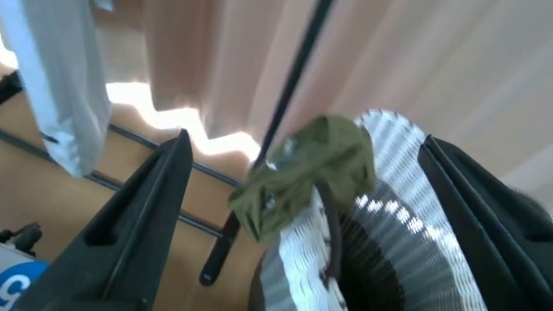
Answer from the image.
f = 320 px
- What is the range offset of the surface at column 226, row 278 behind the surface at column 547, row 23 in millimetres? Answer in a sentence.
- Seen from the camera, the surface at column 226, row 278 lies further off than the surface at column 547, row 23 by about 218 mm.
- For this image, determine the depth of the surface at column 228, row 241. I need it in millimetres. Answer in a sentence.
- Measured from the camera, the surface at column 228, row 241 is 757 mm away.
- Where along the depth axis is the surface at column 316, row 71, counting from the camera in millimetres? Answer in a sentence.
- The surface at column 316, row 71 sits 675 mm from the camera.
- What's the front-to-back distance from the surface at column 448, row 97 to the surface at column 200, row 56, relative to the camera in millimetres? Answer in a sentence.
- The distance from the camera to the surface at column 200, row 56 exceeds that to the surface at column 448, row 97 by 100 mm.
- how far is the surface at column 228, row 241 from the surface at column 226, row 278 in real life
I need it in millimetres. Answer in a sentence.
- From the surface at column 226, row 278 to the surface at column 228, row 241 it is 84 mm.
- Estimate the distance between the camera and the surface at column 81, row 121. I need it in millimetres. Answer in a sentence.
- The depth of the surface at column 81, row 121 is 532 mm.
